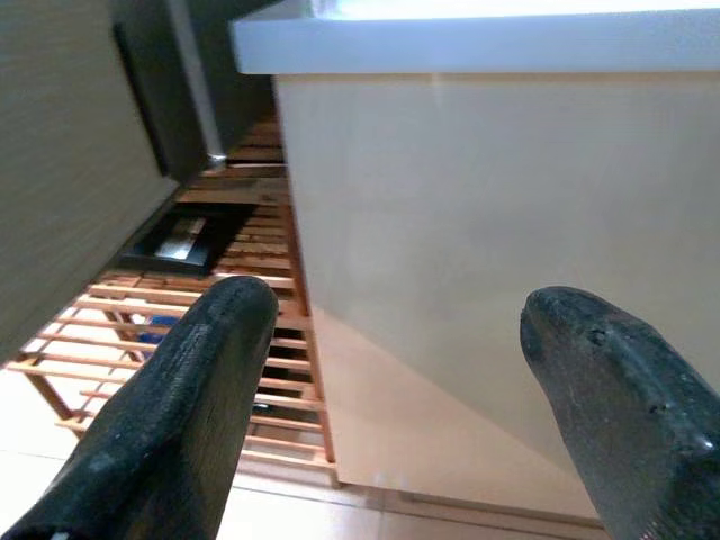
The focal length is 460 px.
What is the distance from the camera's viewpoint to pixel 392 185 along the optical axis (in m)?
0.365

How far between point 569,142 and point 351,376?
1.167ft

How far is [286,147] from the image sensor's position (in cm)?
36.4

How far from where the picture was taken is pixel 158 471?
56mm

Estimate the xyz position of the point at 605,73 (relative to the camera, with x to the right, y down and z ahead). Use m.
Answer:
(0.157, -0.122, 0.288)

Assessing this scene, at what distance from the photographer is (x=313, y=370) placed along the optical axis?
22.42 inches

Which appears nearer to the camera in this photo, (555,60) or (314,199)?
(555,60)

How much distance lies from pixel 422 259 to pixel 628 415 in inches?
13.42

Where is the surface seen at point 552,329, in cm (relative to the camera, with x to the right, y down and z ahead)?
(3.7, 1.3, 8.8)

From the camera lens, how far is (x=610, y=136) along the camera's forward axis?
31.0 centimetres

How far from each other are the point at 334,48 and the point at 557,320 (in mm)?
275

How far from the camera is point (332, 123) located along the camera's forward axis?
1.126 feet

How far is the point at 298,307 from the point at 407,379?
0.153 m

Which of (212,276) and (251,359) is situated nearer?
(251,359)

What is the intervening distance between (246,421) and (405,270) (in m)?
0.337

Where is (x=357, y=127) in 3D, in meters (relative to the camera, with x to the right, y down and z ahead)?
(-0.002, -0.103, 0.341)

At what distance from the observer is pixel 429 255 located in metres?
0.401

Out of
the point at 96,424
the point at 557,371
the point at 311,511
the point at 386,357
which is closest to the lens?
the point at 96,424

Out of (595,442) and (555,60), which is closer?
(595,442)

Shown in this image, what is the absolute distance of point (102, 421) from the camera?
0.060 metres

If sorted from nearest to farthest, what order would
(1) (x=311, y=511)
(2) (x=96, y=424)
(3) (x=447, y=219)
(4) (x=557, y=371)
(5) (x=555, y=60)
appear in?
(2) (x=96, y=424) → (4) (x=557, y=371) → (5) (x=555, y=60) → (3) (x=447, y=219) → (1) (x=311, y=511)

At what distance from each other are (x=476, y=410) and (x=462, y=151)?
0.332 m

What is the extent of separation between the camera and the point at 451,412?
550 mm
